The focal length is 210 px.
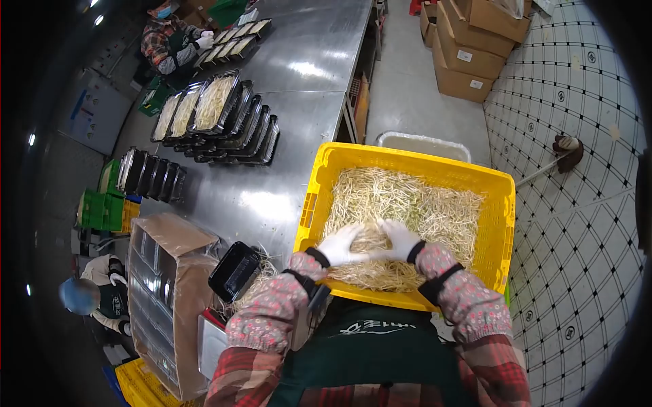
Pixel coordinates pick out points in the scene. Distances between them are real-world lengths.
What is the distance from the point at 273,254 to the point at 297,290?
0.837 feet

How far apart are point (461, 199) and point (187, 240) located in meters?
0.935

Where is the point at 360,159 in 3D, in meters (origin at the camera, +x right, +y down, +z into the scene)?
(0.078, -0.125, 0.612)

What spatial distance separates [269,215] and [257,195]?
0.084m

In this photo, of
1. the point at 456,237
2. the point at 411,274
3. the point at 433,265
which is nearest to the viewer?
the point at 433,265

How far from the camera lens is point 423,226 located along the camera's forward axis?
25.67 inches

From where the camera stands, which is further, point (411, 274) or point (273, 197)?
point (273, 197)

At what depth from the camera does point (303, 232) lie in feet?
1.738

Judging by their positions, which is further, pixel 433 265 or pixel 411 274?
pixel 411 274

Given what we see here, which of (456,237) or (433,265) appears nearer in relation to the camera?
(433,265)

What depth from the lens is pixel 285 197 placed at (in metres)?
0.640

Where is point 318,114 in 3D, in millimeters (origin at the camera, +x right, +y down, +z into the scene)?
(-55, -306, 689)

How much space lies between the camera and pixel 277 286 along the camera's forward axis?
38.3 centimetres

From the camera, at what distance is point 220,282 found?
55.3 centimetres

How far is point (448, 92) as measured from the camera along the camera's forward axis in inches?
57.26

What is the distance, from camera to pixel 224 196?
2.303 feet

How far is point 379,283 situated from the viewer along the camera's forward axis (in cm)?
50.9

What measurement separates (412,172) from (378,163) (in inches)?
4.72

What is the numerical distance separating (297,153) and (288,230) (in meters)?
0.253

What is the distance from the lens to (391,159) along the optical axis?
56.4 cm

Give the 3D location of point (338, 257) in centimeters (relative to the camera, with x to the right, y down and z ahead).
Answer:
(1.0, 13.8, 49.5)

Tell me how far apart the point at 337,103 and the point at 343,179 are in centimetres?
27.4

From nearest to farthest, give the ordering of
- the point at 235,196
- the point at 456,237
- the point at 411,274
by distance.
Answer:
the point at 411,274
the point at 456,237
the point at 235,196
